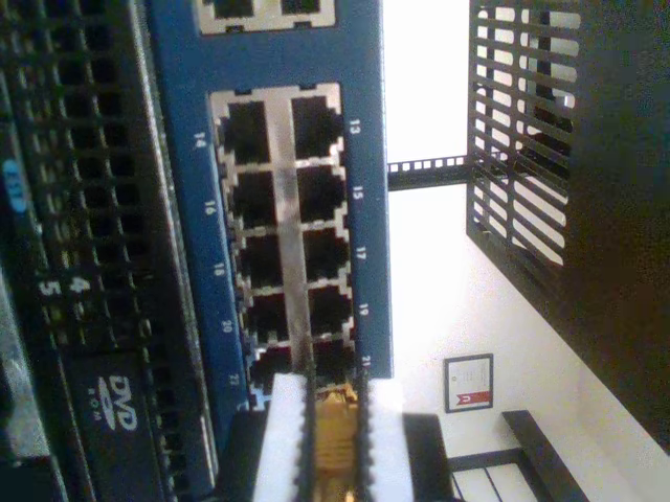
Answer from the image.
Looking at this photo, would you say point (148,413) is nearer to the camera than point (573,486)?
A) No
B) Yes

B

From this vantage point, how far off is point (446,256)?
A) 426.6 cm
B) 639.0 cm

A

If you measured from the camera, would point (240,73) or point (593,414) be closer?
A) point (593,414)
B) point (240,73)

B

